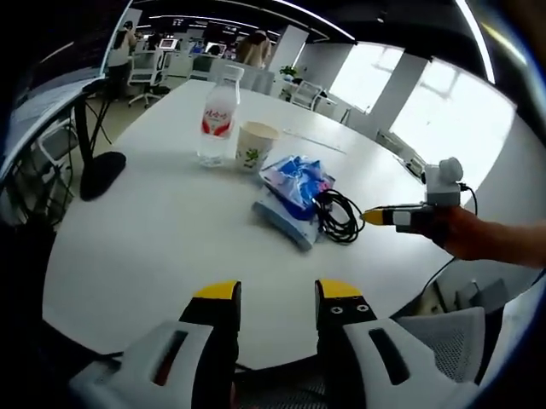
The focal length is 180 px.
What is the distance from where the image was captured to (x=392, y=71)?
7.098 feet

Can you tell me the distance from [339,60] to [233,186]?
5.216 meters

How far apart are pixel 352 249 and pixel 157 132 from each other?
0.462 m

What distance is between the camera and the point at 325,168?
0.476m

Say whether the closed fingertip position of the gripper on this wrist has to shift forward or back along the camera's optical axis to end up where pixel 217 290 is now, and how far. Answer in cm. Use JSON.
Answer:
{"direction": "back", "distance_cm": 2.9}

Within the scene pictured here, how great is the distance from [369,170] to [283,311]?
650mm

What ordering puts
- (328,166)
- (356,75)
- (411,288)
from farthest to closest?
(356,75) → (328,166) → (411,288)

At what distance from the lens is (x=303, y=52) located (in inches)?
160.35

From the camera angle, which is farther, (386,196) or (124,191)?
(386,196)

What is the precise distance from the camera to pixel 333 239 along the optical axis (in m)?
0.287

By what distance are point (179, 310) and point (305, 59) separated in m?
6.209

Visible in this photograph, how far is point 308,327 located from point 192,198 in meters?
0.225

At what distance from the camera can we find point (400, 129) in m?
2.301

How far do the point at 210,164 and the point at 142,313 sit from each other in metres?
0.254

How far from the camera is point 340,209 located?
1.185ft

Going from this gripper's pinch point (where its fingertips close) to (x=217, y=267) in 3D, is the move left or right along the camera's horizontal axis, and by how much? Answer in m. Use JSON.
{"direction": "left", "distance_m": 0.064}

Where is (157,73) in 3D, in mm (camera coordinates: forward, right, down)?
(1664, -1777, -1908)

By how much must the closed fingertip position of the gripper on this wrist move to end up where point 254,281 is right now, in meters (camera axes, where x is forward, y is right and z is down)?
(0.065, -0.024, 0.038)

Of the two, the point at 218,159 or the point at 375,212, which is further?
the point at 218,159

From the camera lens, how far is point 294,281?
20.7cm

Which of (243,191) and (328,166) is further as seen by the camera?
(328,166)

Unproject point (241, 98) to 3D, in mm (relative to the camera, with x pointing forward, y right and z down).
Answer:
(717, -172, -484)

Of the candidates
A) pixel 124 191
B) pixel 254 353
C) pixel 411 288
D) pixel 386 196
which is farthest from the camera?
pixel 386 196

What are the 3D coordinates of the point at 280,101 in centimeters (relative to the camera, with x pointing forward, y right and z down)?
(95.4, 1.1, -60.6)

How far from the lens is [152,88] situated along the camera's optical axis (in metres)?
1.845

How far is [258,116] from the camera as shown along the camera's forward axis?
1.952ft

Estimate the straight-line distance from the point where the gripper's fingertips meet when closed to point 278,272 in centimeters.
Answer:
9.1
